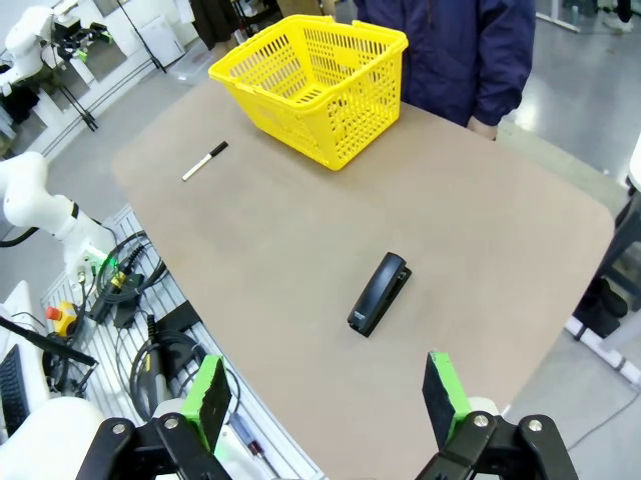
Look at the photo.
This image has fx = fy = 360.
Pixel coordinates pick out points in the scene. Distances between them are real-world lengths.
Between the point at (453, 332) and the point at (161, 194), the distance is 704 mm.
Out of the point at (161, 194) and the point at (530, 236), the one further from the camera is the point at (161, 194).
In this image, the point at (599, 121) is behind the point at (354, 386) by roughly 1184 mm.
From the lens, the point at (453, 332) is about 467 mm away.
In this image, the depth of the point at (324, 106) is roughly 511 mm.
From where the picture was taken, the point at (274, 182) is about 714 mm away.
